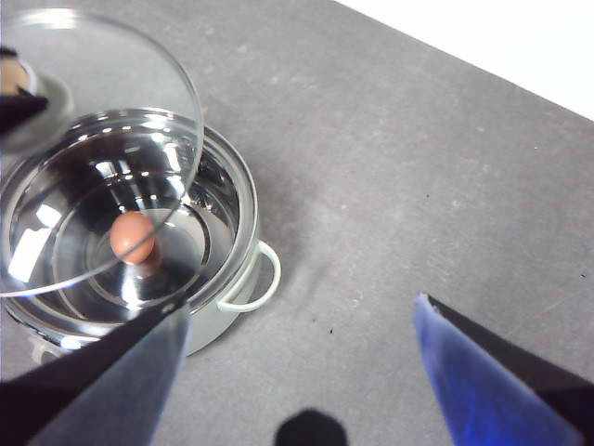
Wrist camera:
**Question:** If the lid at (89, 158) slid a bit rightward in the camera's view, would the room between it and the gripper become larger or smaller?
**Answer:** Smaller

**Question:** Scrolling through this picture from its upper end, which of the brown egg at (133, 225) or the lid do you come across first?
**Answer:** The lid

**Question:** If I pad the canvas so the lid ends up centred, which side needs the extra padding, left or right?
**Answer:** Left

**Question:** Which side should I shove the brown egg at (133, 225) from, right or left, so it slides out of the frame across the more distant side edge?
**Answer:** Left

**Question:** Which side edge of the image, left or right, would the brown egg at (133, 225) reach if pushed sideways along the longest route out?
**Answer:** Right

